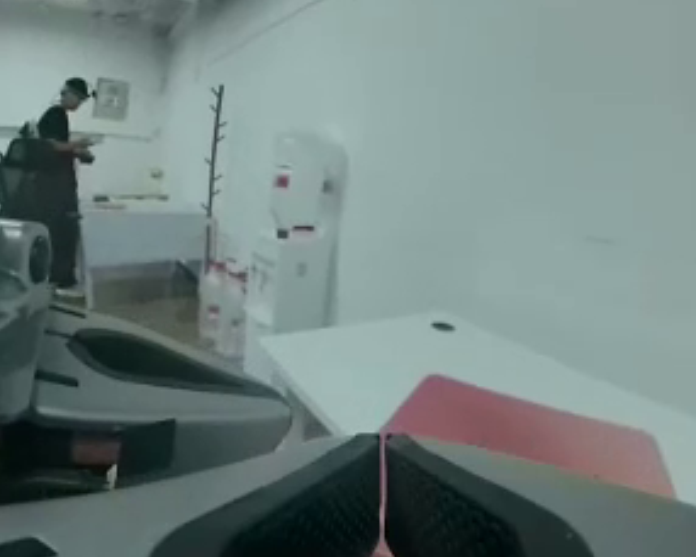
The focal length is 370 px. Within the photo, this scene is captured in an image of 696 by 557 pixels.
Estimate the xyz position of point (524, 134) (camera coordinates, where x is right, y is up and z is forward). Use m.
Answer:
(0.502, 0.412, 0.933)

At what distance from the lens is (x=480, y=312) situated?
111.7cm

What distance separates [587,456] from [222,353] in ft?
6.720

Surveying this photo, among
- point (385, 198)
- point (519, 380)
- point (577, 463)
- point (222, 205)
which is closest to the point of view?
point (577, 463)

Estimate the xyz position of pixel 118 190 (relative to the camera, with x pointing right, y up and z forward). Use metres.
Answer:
(-3.109, 1.119, 4.550)

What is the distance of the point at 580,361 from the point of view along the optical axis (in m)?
0.875

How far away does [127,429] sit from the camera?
100 millimetres

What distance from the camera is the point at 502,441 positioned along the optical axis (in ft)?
1.624

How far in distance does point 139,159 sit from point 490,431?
17.767ft

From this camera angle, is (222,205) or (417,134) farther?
(222,205)

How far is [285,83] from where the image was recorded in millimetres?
1926

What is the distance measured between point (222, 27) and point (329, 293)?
256.2 cm

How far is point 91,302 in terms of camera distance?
2485 mm

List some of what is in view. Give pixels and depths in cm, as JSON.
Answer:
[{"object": "person", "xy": [54, 190], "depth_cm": 209.8}]

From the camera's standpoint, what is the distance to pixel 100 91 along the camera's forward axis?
4.066 meters

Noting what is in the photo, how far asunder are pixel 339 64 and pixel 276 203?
0.715m

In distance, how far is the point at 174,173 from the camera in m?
3.918

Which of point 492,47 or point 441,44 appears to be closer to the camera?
point 492,47
